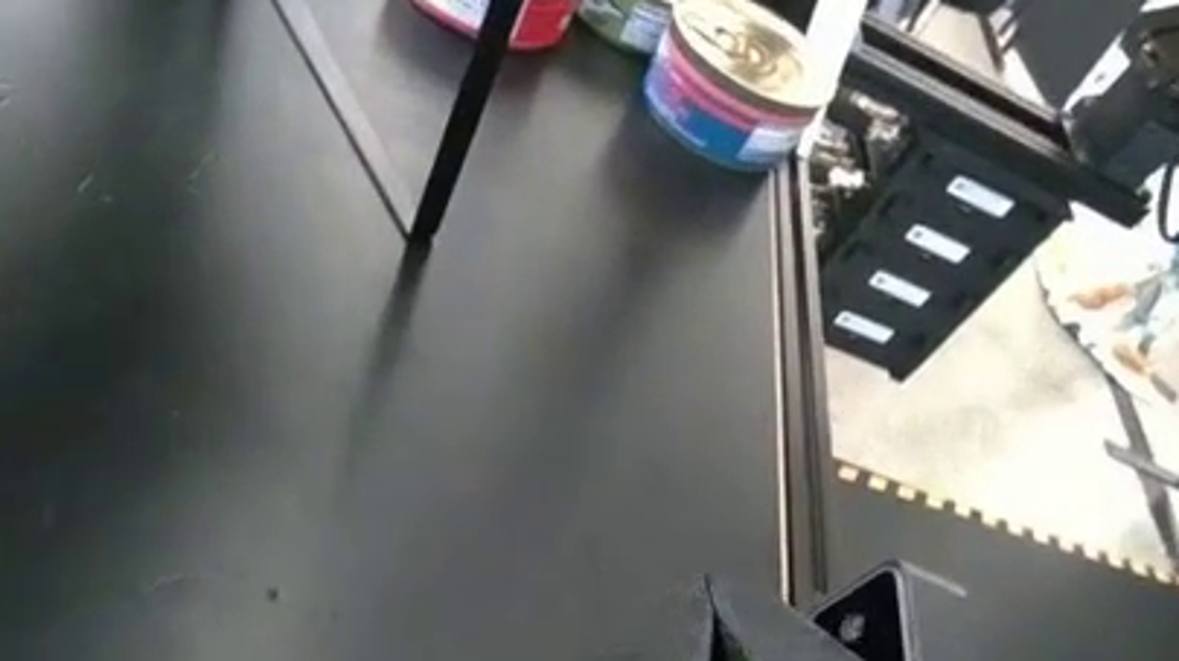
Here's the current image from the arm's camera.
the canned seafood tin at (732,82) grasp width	7.9 centimetres.
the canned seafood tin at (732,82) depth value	42.1 centimetres.
